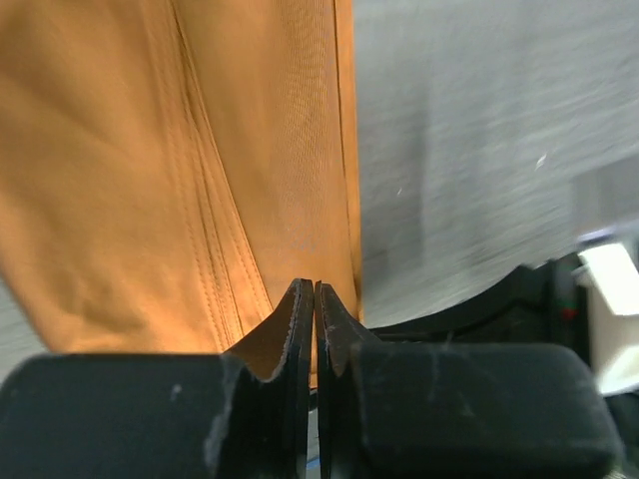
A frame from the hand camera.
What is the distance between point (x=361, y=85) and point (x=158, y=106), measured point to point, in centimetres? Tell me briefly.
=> A straight line from point (x=361, y=85) to point (x=158, y=106) would be 9.4 cm long.
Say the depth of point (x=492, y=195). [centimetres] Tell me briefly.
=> The camera is separated from point (x=492, y=195) by 25.8 cm.
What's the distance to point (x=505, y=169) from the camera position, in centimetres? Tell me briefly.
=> Looking through the camera, point (x=505, y=169) is about 25.2 cm away.
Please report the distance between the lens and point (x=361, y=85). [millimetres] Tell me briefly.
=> Point (x=361, y=85) appears at a camera distance of 187 mm.
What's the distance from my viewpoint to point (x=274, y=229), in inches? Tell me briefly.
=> Point (x=274, y=229) sits 7.6 in from the camera.
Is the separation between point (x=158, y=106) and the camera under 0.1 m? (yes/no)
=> No
